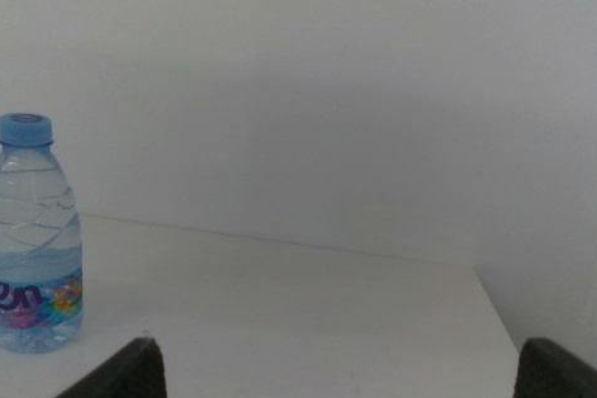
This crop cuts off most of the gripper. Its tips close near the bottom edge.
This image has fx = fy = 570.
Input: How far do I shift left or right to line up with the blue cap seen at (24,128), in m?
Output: left by 0.188 meters
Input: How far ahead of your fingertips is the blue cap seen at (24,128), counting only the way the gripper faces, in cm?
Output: 26.1 centimeters
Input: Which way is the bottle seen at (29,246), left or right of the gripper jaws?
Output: left
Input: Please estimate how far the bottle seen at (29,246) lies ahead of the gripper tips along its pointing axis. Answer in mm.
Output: 250 millimeters
